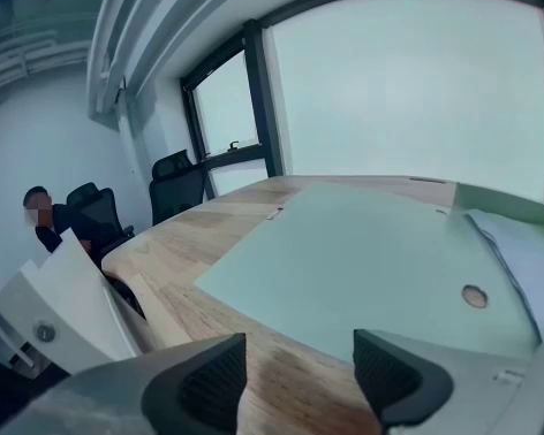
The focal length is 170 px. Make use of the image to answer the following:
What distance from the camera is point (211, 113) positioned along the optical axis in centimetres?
143.5

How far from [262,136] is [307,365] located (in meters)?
1.204

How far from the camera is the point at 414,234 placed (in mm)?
190

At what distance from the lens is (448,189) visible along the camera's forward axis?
0.344 m

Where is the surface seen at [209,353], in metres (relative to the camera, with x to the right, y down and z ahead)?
(-0.029, 0.056, 0.059)

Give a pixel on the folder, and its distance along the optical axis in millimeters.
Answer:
(386,257), 163 millimeters

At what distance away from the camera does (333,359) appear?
0.282 ft

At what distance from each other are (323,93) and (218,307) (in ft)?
3.624

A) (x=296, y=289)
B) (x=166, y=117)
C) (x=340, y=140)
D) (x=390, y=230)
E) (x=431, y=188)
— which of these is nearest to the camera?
(x=296, y=289)

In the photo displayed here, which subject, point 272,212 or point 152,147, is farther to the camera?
point 152,147

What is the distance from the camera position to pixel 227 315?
139mm

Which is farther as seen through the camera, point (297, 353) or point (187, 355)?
point (297, 353)

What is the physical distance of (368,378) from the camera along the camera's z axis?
5.3 centimetres

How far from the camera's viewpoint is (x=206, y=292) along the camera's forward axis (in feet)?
0.571

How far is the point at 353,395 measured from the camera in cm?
6.0

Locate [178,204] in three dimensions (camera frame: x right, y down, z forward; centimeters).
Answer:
(-63.0, -10.0, 112.7)

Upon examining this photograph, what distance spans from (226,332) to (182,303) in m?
0.071

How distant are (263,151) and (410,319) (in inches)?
46.85
